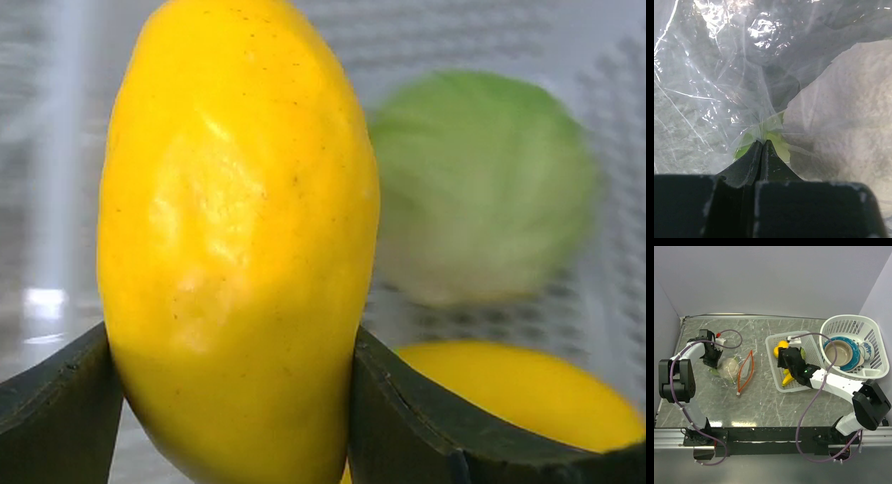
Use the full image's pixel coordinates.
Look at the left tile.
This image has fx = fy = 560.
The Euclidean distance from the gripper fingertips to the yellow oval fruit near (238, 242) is 5.4 centimetres.
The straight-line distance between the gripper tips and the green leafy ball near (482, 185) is 11.9 centimetres.
